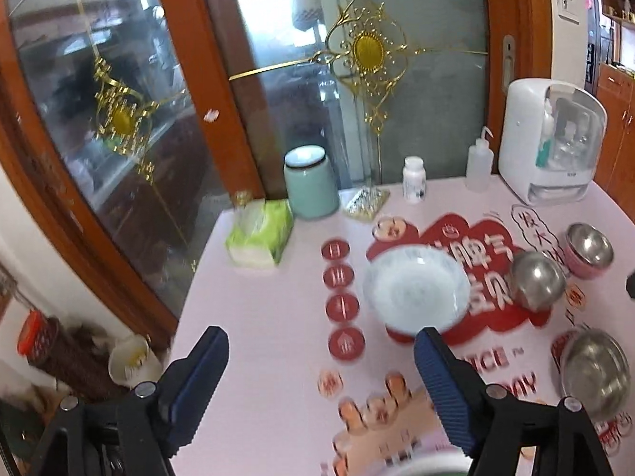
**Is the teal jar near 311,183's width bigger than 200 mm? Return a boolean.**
False

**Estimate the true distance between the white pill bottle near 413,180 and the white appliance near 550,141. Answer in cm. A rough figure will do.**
35 cm.

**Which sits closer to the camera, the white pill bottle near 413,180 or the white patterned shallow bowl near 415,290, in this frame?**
The white patterned shallow bowl.

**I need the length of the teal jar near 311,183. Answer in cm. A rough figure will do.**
17 cm.

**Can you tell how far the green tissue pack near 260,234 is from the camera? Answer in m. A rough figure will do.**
0.56 m.

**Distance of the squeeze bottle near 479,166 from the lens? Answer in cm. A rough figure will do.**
58 cm.

